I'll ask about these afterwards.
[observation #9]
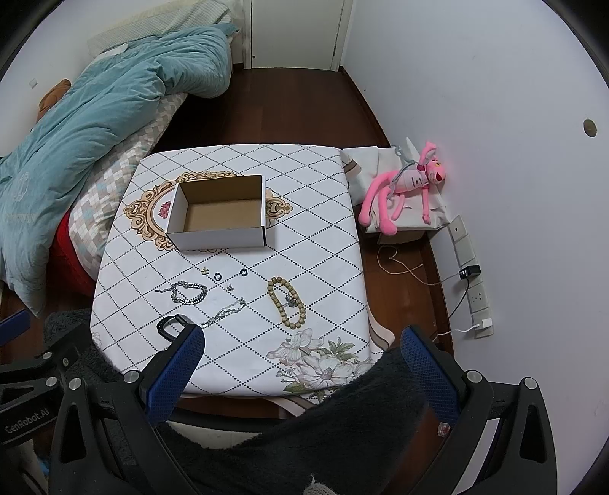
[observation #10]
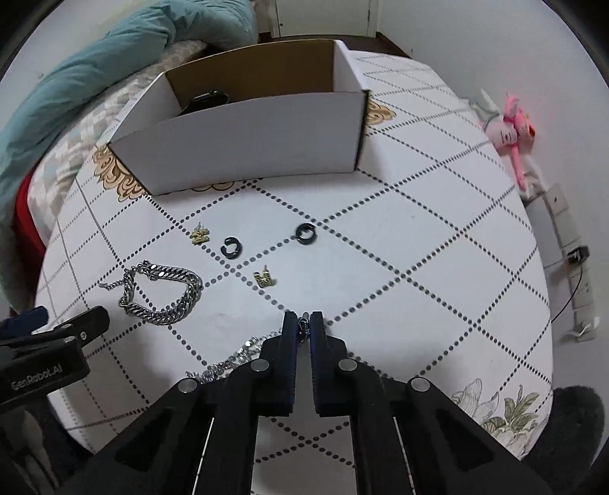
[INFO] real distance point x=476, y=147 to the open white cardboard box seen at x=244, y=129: 23 centimetres
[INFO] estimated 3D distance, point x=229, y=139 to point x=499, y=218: 22 centimetres
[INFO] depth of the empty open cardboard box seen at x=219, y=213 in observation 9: 46 centimetres
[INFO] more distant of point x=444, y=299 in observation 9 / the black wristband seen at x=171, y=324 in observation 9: Point x=444, y=299 in observation 9
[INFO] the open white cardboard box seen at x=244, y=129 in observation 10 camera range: 12 centimetres
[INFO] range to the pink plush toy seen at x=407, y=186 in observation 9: 83 centimetres
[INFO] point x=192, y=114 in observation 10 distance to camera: 11 centimetres
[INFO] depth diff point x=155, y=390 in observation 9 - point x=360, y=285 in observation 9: -36 centimetres
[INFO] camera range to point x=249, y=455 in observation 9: 25 centimetres
